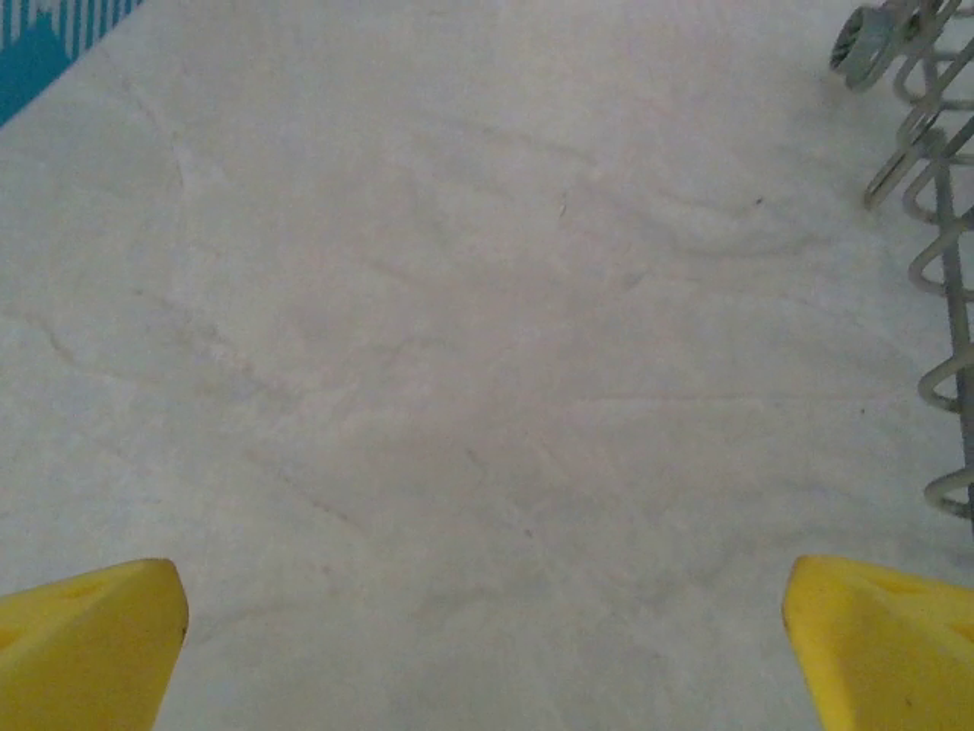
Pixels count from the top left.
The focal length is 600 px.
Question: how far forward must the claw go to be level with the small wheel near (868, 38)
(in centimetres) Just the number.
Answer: 21.2

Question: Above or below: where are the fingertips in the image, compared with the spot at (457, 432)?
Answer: below

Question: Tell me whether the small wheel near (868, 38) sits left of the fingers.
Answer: no

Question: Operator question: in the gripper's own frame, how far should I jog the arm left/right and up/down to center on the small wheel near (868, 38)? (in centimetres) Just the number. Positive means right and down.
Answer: [16.1, -8.7]

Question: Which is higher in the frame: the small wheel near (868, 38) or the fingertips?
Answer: the small wheel near (868, 38)

